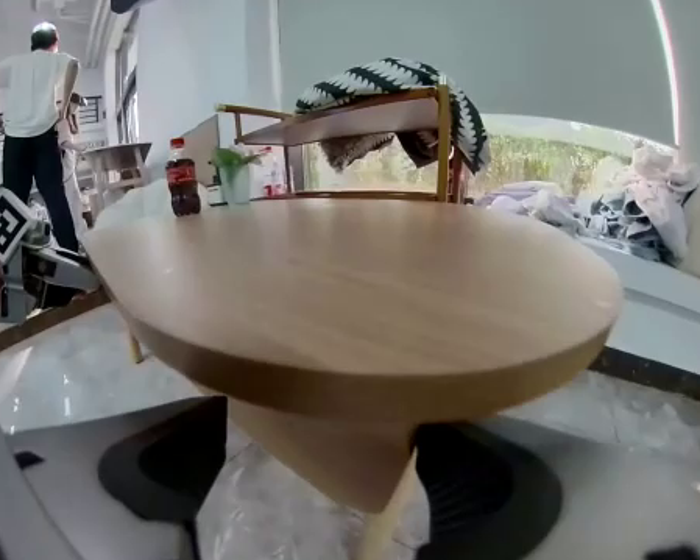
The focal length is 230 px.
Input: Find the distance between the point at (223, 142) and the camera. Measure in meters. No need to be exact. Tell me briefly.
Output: In this image, the depth of the point at (223, 142) is roughly 1.19 m.
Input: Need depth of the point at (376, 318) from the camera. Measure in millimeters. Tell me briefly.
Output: The point at (376, 318) lies at roughly 62 mm from the camera.
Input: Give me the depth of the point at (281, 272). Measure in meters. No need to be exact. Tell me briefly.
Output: Measured from the camera, the point at (281, 272) is 0.10 m away.
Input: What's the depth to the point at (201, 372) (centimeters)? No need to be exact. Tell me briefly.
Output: The distance from the camera to the point at (201, 372) is 6 cm.
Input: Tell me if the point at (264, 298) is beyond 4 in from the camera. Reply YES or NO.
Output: NO.
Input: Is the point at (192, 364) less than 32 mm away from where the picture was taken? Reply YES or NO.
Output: NO.
